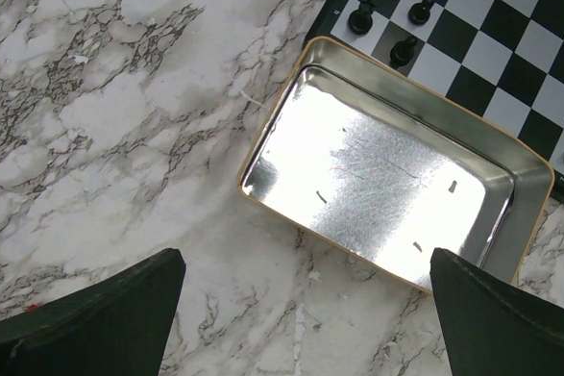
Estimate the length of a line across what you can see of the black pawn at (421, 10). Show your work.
Real size ≈ 2.1 cm
Opposite edges: (411, 22), (432, 0)
Apparent size = √((432 − 411)² + (22 − 0)²) = 30 px
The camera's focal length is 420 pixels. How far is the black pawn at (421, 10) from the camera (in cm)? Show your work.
Distance from the camera = focal length × real size ÷ apparent size = 420 × 2.1 ÷ 30 = 29.4 cm
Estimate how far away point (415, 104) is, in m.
0.297
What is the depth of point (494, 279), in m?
0.110
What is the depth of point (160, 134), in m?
0.292
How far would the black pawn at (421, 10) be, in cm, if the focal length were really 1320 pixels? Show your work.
Distance from the camera = focal length × real size ÷ apparent size = 1320 × 2.1 ÷ 30 = 92.4 cm
